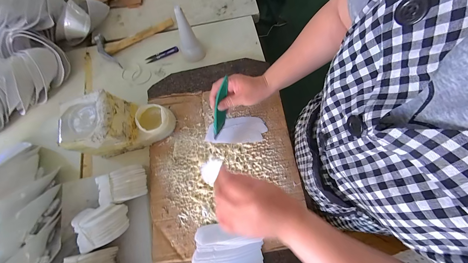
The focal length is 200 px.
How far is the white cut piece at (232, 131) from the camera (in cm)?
47.8
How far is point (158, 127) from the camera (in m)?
0.44
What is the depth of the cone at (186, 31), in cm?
50.5
